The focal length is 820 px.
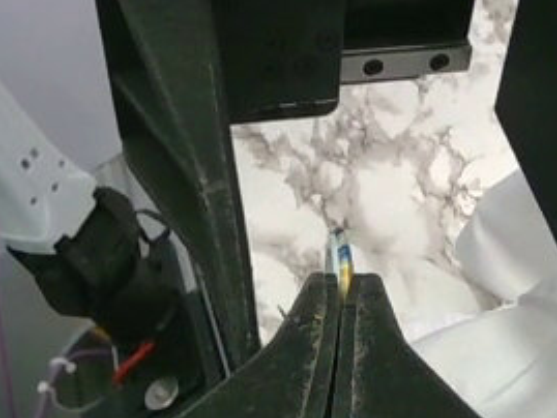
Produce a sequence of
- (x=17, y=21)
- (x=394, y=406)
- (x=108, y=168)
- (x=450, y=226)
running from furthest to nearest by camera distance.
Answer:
(x=108, y=168)
(x=17, y=21)
(x=450, y=226)
(x=394, y=406)

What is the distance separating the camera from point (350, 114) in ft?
2.541

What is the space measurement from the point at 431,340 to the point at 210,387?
0.288m

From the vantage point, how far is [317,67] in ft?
0.722

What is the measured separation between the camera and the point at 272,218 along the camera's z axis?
2.414 ft

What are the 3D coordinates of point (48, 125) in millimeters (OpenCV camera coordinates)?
(-247, -92, 918)

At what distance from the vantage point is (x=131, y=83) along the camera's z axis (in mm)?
201

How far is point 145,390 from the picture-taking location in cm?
66.5

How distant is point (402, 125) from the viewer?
0.724m

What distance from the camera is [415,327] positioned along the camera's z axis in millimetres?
566

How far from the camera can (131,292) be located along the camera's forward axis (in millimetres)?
670

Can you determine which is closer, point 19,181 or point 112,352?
point 19,181

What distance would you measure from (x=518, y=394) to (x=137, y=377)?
40.9 centimetres

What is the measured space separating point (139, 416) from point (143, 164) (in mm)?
474

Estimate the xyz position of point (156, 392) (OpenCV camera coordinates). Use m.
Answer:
(-0.094, 0.143, 0.656)

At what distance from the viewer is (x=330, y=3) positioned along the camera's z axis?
0.204 m

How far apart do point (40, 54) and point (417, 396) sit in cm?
84.2

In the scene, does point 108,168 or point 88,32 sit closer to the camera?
point 88,32

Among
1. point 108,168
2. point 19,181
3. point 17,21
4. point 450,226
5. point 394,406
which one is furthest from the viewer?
point 108,168

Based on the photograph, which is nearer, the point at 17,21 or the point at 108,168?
the point at 17,21

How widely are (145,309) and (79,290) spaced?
0.212ft

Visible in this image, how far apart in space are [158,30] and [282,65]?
56mm

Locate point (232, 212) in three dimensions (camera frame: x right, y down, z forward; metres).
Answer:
(-0.009, 0.001, 0.171)
